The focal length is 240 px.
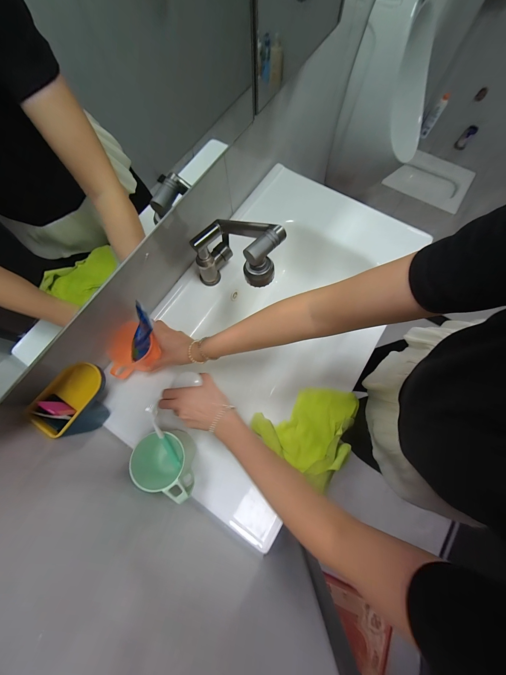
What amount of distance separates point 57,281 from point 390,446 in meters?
0.78

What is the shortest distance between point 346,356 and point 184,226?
50.9 cm

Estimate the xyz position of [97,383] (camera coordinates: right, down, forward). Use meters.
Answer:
(-0.258, 0.076, 0.397)

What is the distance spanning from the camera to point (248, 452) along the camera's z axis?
34.6 cm

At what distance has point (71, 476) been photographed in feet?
1.14

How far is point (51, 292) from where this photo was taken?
558 millimetres

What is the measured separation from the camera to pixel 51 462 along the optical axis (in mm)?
344

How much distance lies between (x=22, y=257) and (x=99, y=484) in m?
0.76

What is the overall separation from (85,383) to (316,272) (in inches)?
23.58

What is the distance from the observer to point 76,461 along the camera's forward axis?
1.223 ft

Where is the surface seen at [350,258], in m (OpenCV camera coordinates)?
(0.264, -0.214, 0.650)

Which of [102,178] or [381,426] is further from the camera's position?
[381,426]

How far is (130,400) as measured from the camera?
0.51m

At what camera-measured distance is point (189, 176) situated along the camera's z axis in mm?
708

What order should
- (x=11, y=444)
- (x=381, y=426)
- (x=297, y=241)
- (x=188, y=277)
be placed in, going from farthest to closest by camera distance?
1. (x=297, y=241)
2. (x=188, y=277)
3. (x=381, y=426)
4. (x=11, y=444)

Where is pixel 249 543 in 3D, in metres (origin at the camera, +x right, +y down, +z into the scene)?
(-0.006, 0.365, 0.425)

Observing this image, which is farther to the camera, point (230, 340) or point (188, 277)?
point (188, 277)

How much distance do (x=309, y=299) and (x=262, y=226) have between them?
0.464ft

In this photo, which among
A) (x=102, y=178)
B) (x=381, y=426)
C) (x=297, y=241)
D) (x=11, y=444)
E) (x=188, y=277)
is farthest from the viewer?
(x=297, y=241)

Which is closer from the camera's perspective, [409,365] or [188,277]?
[409,365]

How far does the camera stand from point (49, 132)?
346 millimetres

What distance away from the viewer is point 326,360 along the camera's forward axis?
621 millimetres

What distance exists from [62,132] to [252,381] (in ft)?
1.89
